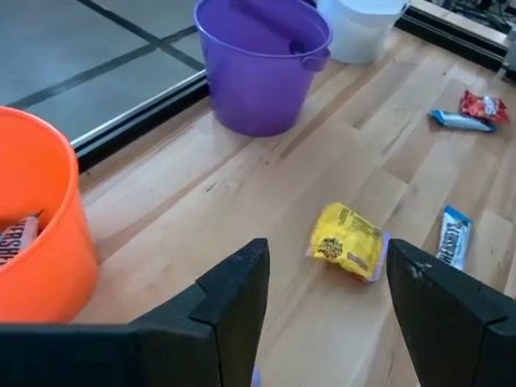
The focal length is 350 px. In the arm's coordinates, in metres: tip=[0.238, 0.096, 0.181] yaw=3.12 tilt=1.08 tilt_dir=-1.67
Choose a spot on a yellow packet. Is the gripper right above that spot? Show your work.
Yellow packet: at (348, 239)
Where the gripper would land: below the picture
Error right in the picture ≈ 0.059 m
Error up in the picture ≈ 0.126 m
Picture right, in the arm's axes = (cos(yaw), sin(yaw)) = (cos(3.12), sin(3.12)) = (-1.000, 0.022)
Picture up, in the arm's axes = (-sin(yaw), cos(yaw)) = (-0.022, -1.000)
Move = error right × picture right + error up × picture up = 0.059 × (-1.000, 0.022) + 0.126 × (-0.022, -1.000) = (-0.062, -0.125) m
Target = tip + move = (0.238, 0.096) + (-0.062, -0.125) = (0.176, -0.029) m
Distance to move = √((-0.062)² + (-0.125)²) = 0.140 m
Lined up (within 0.02 m)? 0.140 ≥ 0.02, so no
